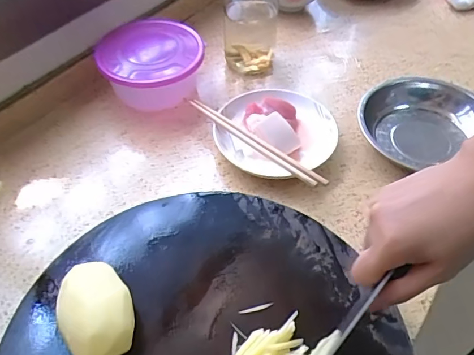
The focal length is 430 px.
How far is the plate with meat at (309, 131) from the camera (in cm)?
61.6
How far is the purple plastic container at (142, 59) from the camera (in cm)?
66.6
